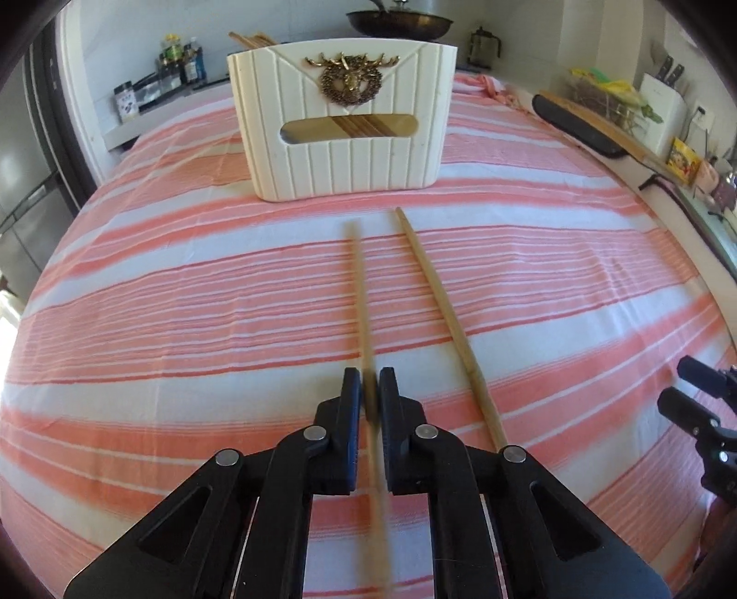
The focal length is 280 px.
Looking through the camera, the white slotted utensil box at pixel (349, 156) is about 19 centimeters away.
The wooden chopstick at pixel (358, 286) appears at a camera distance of 16 centimeters.
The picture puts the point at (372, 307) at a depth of 15 centimeters.
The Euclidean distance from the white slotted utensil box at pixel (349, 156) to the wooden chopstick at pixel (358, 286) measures 10 centimeters.
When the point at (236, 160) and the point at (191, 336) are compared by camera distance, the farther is the point at (236, 160).
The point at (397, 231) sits 19 centimeters from the camera.
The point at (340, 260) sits 17 centimeters from the camera.
